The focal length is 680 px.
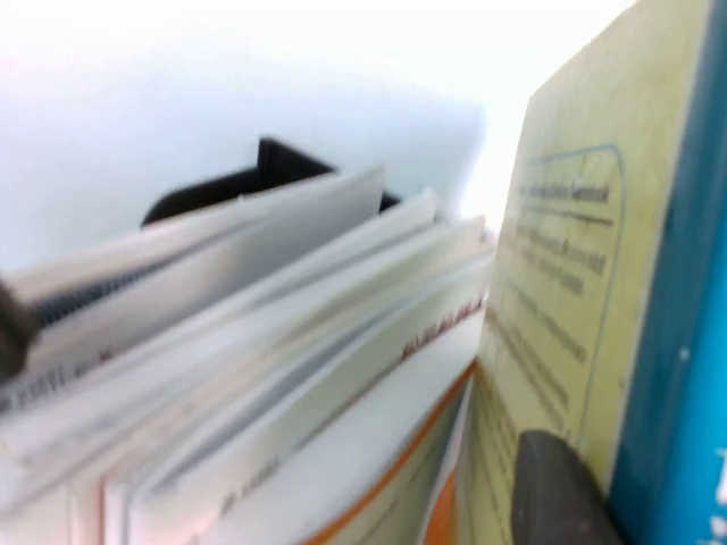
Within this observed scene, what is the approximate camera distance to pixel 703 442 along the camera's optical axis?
0.234 ft

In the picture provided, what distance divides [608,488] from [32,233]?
559 millimetres

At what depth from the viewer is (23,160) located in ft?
1.727

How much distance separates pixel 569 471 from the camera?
0.304 ft

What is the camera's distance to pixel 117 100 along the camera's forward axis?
493mm

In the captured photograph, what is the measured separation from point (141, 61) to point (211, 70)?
0.050 meters

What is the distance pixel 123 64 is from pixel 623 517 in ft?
1.565

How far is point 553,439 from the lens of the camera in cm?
10.3

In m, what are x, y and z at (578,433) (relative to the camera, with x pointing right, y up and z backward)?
(0.033, -0.022, -0.102)

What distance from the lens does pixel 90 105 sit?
49.7 centimetres

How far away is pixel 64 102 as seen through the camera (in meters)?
0.499

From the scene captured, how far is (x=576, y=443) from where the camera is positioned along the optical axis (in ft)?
0.335

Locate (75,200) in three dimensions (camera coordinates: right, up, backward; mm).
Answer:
(-214, 62, -532)

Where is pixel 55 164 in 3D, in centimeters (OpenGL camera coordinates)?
(-22.6, 8.9, -52.3)

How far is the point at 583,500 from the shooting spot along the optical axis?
0.085 meters
